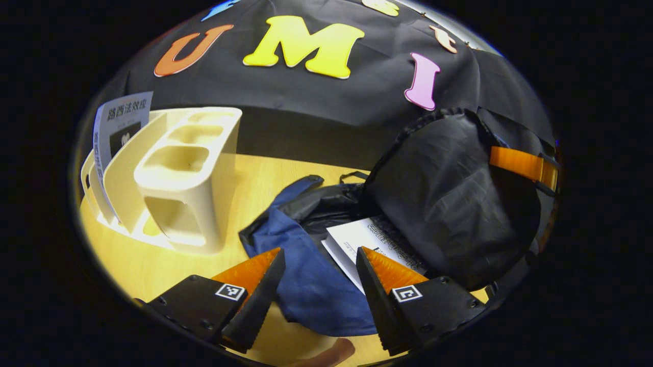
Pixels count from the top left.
dist the surface at 307,242 to the surface at 375,175 (centimeters)? Digits only. Answer: 15.9
dist the surface at 430,151 to the surface at 317,125 (centimeters)? Digits only. Answer: 39.0
dist the surface at 383,280 to the surface at 370,98 (centimeters)? Digits only. Answer: 55.5
So how far away from us is the surface at 307,242 in this picture (centimeters)? Digits only. Answer: 23.1
In this picture, how far from the camera is the surface at 383,280 (centimeters)? Digits only. Answer: 8.4
Guess how far the surface at 317,125 is from the lens. Answer in centimeters. Digits only. Answer: 47.7
